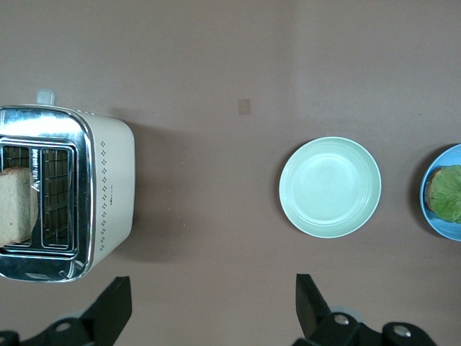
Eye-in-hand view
Pushed sideways the long way to the frame's border, which border does the toaster hit, left or right? -> right
Relative to the toaster, does the gripper go away from or toward it when sliding slightly left in the camera's view? -> toward
